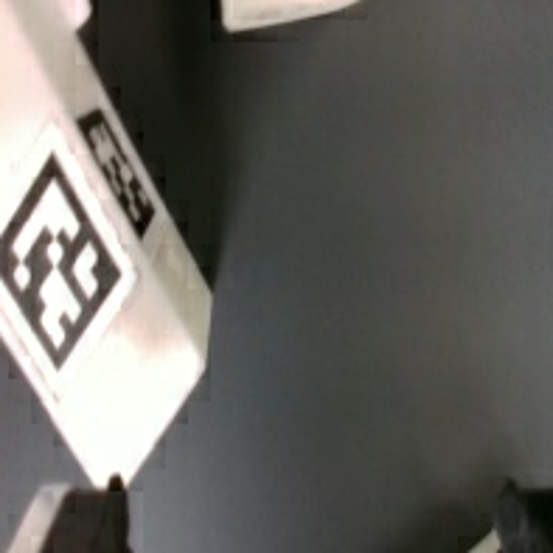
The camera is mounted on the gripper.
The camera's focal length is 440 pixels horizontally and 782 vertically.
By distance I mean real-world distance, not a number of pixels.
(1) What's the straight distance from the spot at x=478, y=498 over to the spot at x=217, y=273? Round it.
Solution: Estimated: 10 centimetres.
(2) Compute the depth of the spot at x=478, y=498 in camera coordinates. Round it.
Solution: The spot at x=478, y=498 sits about 15 centimetres away.
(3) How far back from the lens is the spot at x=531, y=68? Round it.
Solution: 13 centimetres or so.
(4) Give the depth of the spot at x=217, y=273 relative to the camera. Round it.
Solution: Roughly 13 centimetres.
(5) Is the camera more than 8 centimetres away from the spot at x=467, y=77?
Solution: yep
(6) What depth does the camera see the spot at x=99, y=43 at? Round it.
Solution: I'd say 12 centimetres.
